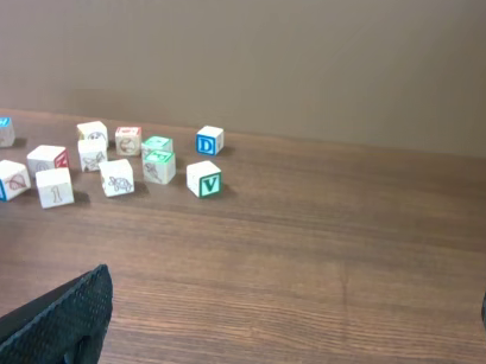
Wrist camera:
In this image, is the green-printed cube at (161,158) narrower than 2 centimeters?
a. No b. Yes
a.
